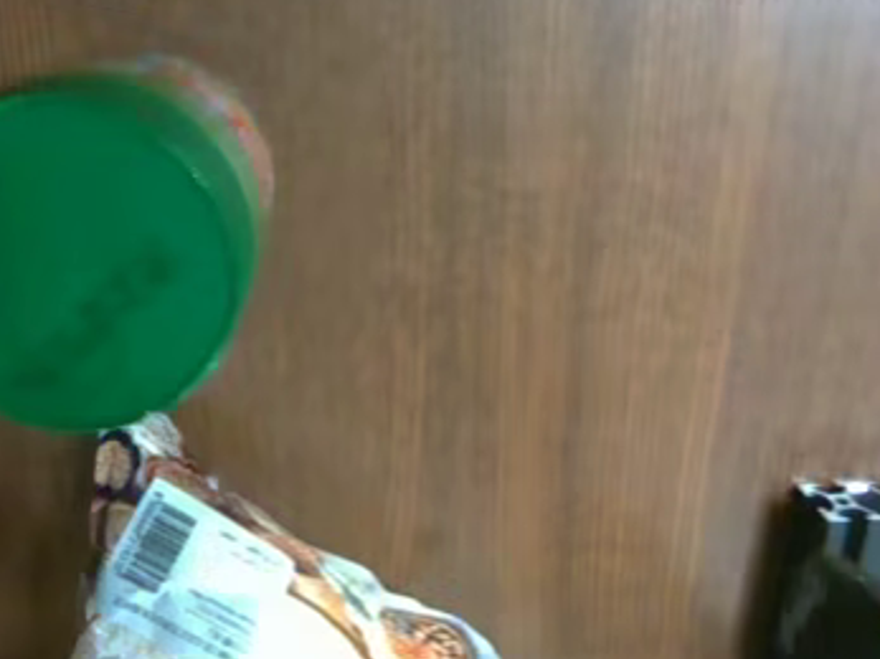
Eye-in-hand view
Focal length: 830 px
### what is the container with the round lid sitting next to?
it's next to a shiny food packet.

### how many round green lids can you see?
there is one round green lid.

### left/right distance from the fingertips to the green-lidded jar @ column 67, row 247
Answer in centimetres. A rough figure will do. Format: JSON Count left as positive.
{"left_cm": 6}

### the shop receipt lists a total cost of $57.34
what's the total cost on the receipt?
$57.34

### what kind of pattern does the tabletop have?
brown wood grain

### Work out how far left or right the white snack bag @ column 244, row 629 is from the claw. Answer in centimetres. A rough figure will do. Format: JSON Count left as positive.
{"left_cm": 4}

